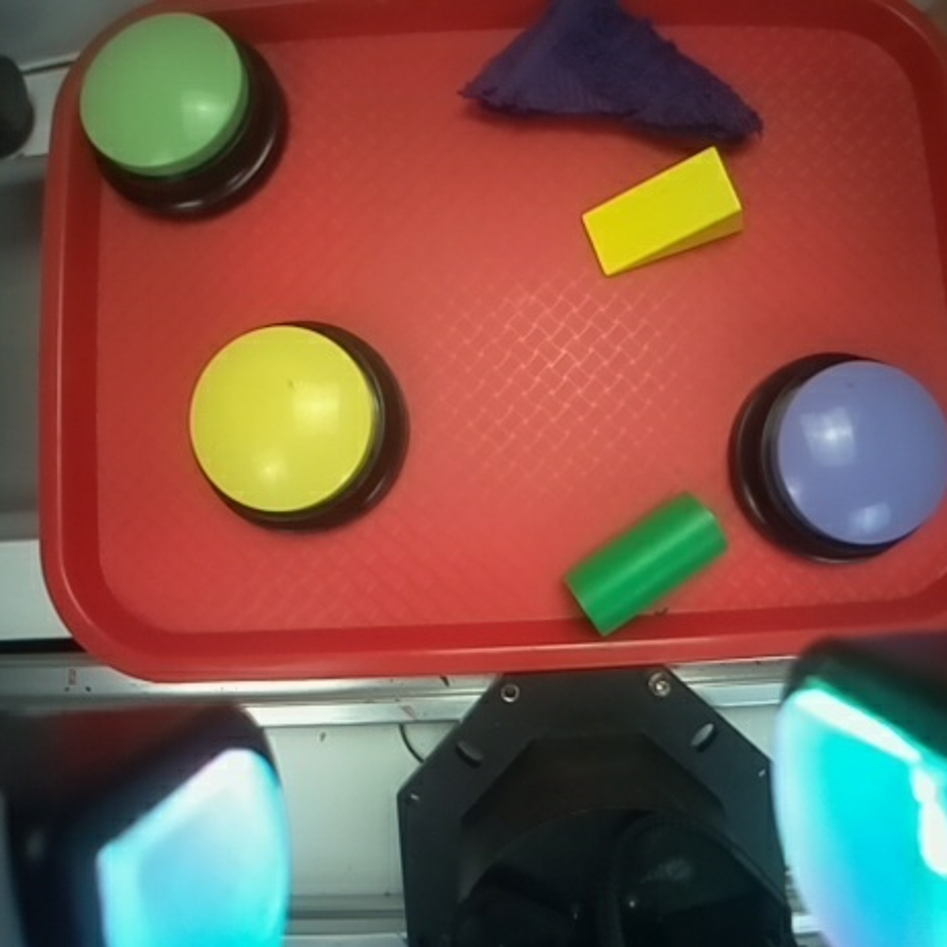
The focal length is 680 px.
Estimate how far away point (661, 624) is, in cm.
26.9
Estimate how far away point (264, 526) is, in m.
0.271
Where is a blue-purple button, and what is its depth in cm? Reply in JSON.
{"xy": [858, 453], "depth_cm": 24.4}
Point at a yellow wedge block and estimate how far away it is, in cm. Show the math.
Position in the image: (667, 211)
Edges: (593, 247), (734, 185)
Size in the image = √((734 − 593)² + (247 − 185)²) = 154 px
Real size ≈ 6.0 cm
Distance from the camera = focal length × real size ÷ size in the image = 680 × 6.0 ÷ 154 = 26.5 cm
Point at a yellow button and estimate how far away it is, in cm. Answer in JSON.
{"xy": [287, 420], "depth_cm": 24.4}
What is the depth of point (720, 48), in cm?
28.9
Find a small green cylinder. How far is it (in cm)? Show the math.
Position in the image: (647, 563)
Edges: (582, 608), (714, 515)
Size in the image = √((714 − 582)² + (608 − 515)²) = 161 px
Real size ≈ 6.1 cm
Distance from the camera = focal length × real size ÷ size in the image = 680 × 6.1 ÷ 161 = 25.8 cm
